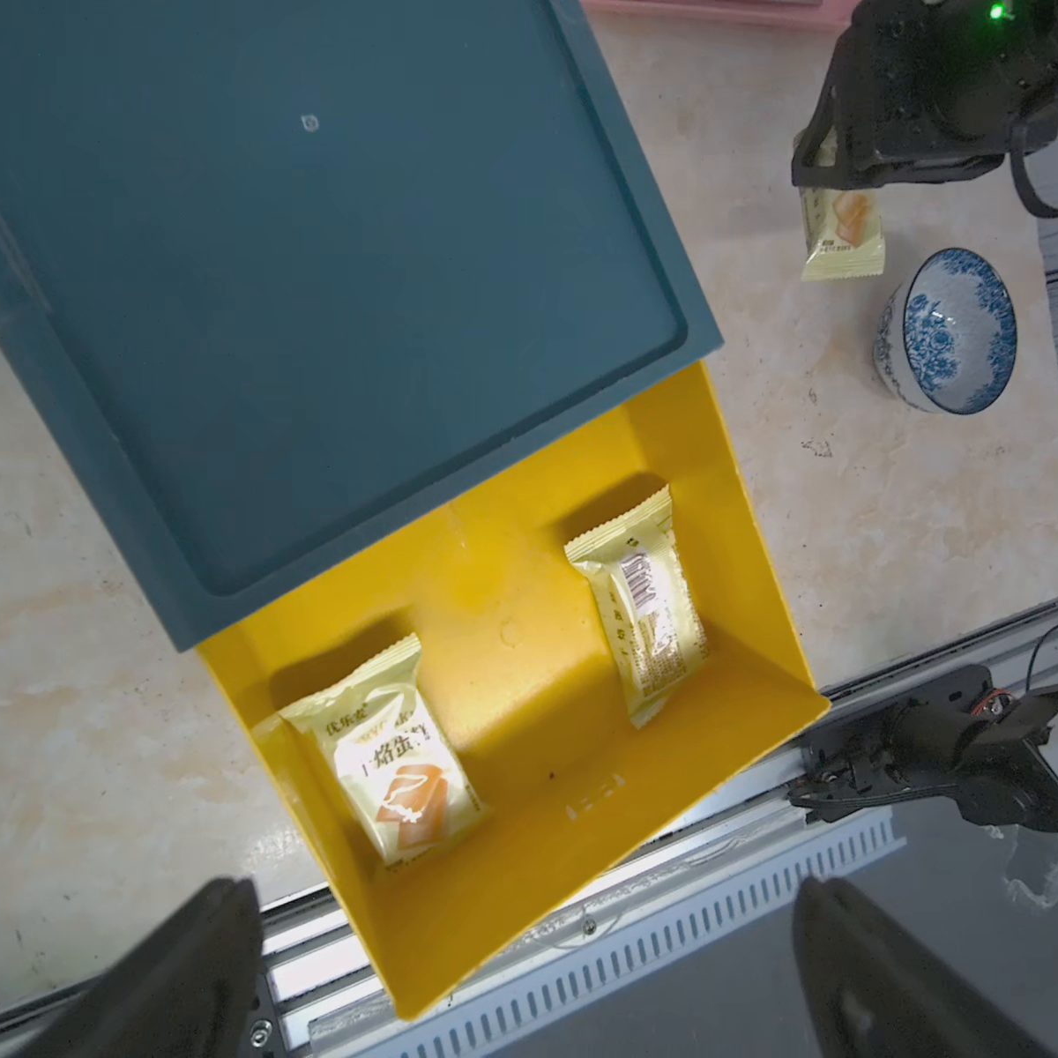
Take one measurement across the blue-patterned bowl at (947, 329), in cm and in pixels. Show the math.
Physical size ~ 12.6 cm
Edges: (897, 395), (1004, 284)
Apparent size = sqrt((1004 - 897)**2 + (395 - 284)**2) = 154 px
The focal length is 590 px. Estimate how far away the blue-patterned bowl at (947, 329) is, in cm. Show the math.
Distance = focal length * physical size / apparent size = 590 * 12.6 / 154 = 48.3 cm
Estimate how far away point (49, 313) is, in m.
0.145
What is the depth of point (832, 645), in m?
0.483
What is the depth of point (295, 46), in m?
0.160
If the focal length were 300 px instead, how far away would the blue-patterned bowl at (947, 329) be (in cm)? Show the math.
Distance = focal length * physical size / apparent size = 300 * 12.6 / 154 = 24.5 cm
